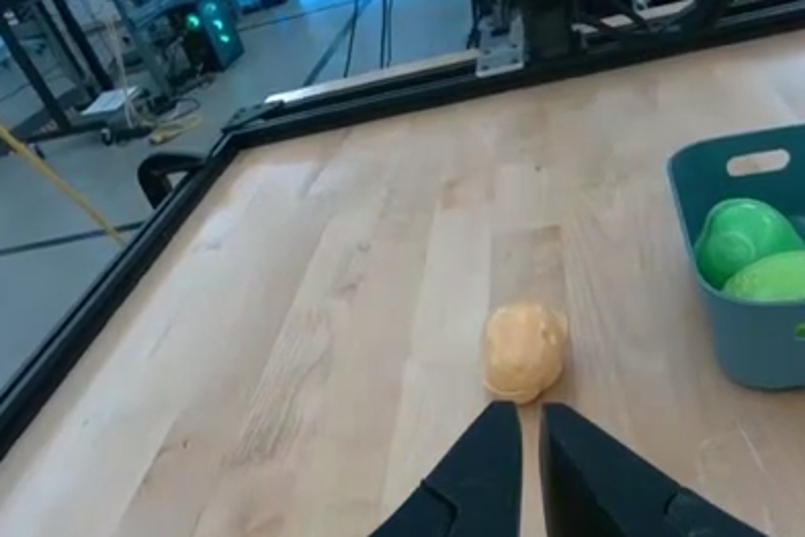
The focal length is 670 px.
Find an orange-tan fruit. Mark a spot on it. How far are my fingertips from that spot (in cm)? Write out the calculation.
Where the fingertips would meet: at (534, 438), depth ≈ 11.0 cm
Orange-tan fruit: at (527, 349), depth ≈ 31.6 cm
Ahead = object depth - fingertip depth = 31.6 - 11.0 = 20.6 cm
Right of the fingertips ≈ 1.6 cm
Down from the fingertips ≈ -0.6 cm
Total distance = √(ahead² + right² + down²) = √(20.6² + 1.6² + (-0.6)²) = 20.7 cm
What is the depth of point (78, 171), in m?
3.616
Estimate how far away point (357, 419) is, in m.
0.355
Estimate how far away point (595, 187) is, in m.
0.488
